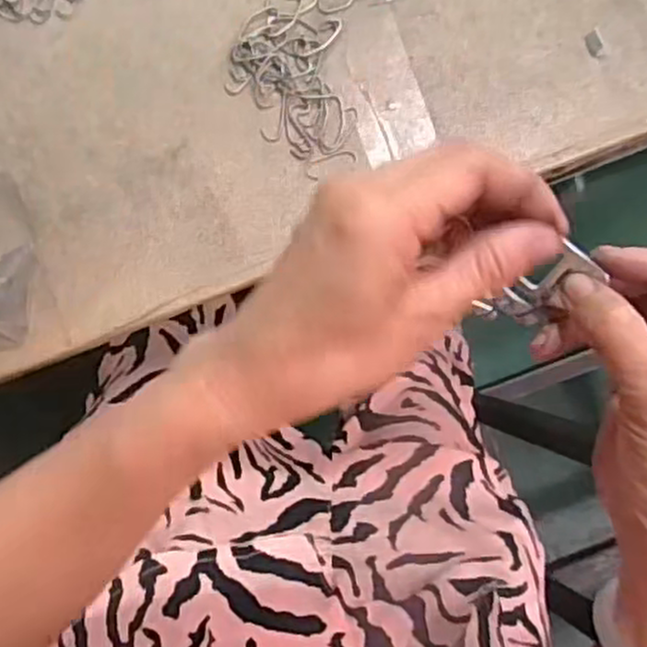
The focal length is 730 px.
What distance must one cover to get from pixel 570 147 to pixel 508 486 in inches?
12.82

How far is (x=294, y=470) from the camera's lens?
0.571 meters

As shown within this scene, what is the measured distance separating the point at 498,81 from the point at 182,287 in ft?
0.755

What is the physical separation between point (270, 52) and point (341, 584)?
31.0 centimetres

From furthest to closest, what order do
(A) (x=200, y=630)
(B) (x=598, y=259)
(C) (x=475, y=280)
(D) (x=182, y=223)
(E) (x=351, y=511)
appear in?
(E) (x=351, y=511)
(D) (x=182, y=223)
(A) (x=200, y=630)
(B) (x=598, y=259)
(C) (x=475, y=280)

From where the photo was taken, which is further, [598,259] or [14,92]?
[14,92]

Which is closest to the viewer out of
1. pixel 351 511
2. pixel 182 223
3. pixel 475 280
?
pixel 475 280

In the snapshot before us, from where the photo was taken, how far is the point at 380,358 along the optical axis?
24.6cm

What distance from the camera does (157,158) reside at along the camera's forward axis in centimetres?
42.6

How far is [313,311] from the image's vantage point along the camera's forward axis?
0.766 feet

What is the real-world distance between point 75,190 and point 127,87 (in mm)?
70

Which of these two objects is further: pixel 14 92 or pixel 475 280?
pixel 14 92

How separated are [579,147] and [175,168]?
246 millimetres

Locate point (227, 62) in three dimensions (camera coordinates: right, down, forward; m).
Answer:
(-0.059, -0.159, 0.430)

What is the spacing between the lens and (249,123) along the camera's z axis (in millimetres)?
433

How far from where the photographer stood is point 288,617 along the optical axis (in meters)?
0.390

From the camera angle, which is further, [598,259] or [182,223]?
[182,223]

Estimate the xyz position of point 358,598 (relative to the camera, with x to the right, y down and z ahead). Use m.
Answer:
(0.017, 0.147, 0.420)

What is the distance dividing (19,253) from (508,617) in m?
0.375

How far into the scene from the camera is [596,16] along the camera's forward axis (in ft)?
1.502

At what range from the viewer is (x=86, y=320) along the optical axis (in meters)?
0.421

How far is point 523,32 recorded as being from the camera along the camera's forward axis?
45.4cm

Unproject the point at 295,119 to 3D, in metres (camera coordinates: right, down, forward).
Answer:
(-0.018, -0.125, 0.435)
